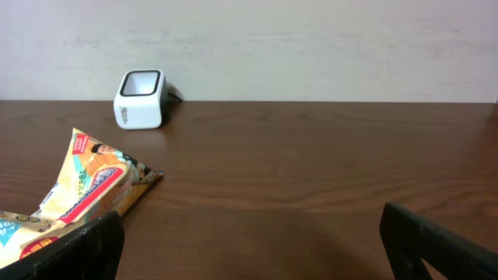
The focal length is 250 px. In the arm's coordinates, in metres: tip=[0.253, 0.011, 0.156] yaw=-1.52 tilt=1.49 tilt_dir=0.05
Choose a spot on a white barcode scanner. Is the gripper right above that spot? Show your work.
White barcode scanner: pixel (141, 100)
Where the gripper would land: below the image
Offset right in the image ≈ -0.198 m
Offset up in the image ≈ 0.374 m
Image right, in the arm's axes = (cos(yaw), sin(yaw)) = (cos(-1.52), sin(-1.52)) = (0.051, -0.999)
Image up, in the arm's axes = (-sin(yaw), cos(yaw)) = (0.999, 0.051)
Move = offset right × image right + offset up × image up = -0.198 × (0.051, -0.999) + 0.374 × (0.999, 0.051) = (0.364, 0.217) m
Goal = tip + move = (0.253, 0.011) + (0.364, 0.217) = (0.617, 0.228) m
Distance to move = √(0.364² + 0.217²) = 0.424 m
Lined up (within 0.02 m)? 0.424 ≥ 0.02, so no
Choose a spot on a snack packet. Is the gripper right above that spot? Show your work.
Snack packet: pixel (104, 179)
Where the gripper would land: below the image
Offset right in the image ≈ -0.166 m
Offset up in the image ≈ 0.163 m
Image right, in the arm's axes = (cos(yaw), sin(yaw)) = (cos(-1.52), sin(-1.52)) = (0.051, -0.999)
Image up, in the arm's axes = (-sin(yaw), cos(yaw)) = (0.999, 0.051)
Move = offset right × image right + offset up × image up = -0.166 × (0.051, -0.999) + 0.163 × (0.999, 0.051) = (0.154, 0.174) m
Goal = tip + move = (0.253, 0.011) + (0.154, 0.174) = (0.407, 0.185) m
Distance to move = √(0.154² + 0.174²) = 0.232 m
Lined up (within 0.02 m)? 0.232 ≥ 0.02, so no
